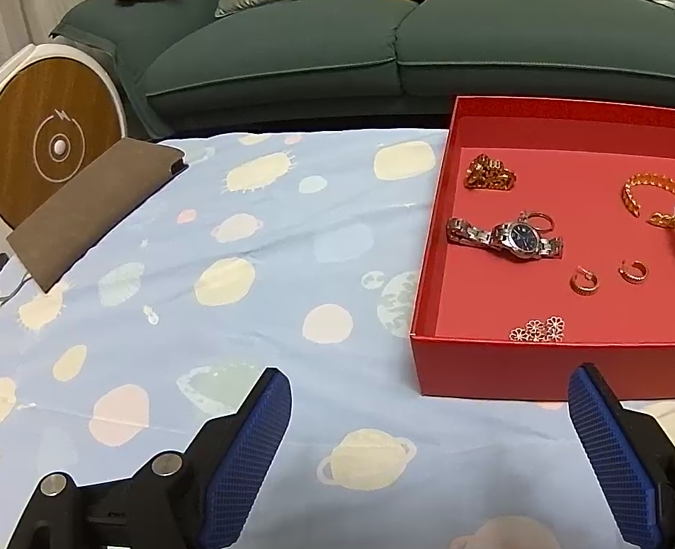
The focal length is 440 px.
The range from the camera to point 462,183 is 31.9 cm.
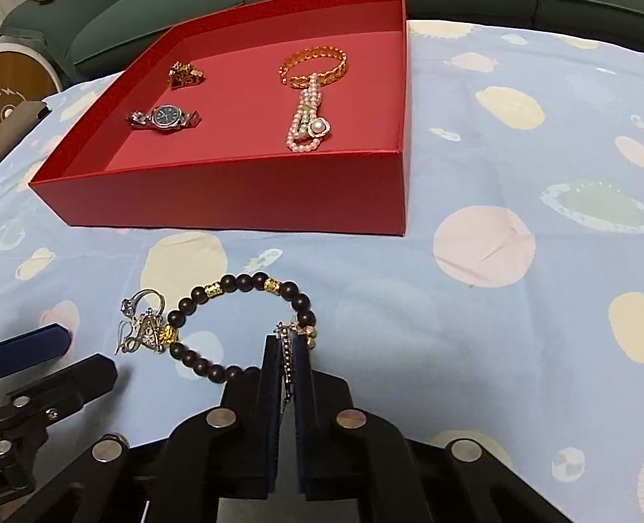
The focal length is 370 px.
The range from the camera to point 475,21 is 66.7 cm.
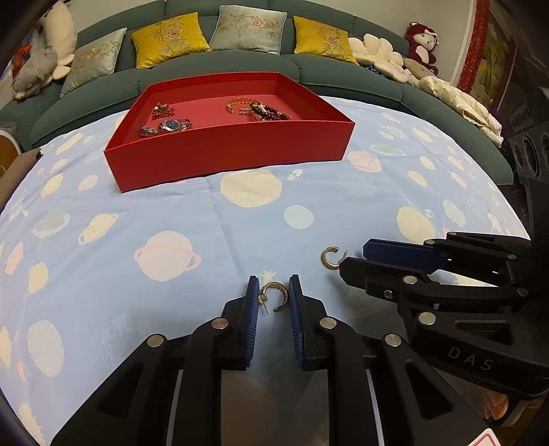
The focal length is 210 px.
The range from the camera to point 397,161 is 25.6 cm.
